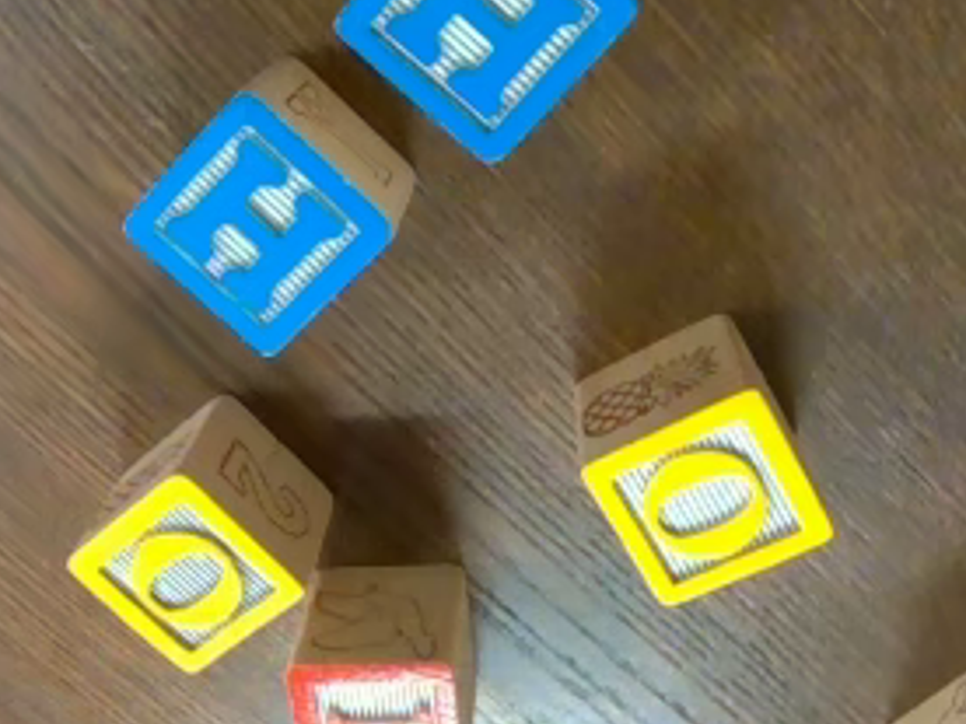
To fit around the blue block @ (x=250, y=222), the fingers should spread 3.0 cm.
As the crow flies, the yellow-framed block @ (x=687, y=470) to the blue block @ (x=250, y=222) is 7.6 cm.
A gripper closing on the yellow-framed block @ (x=687, y=470) needs an opening of about 3.0 cm.
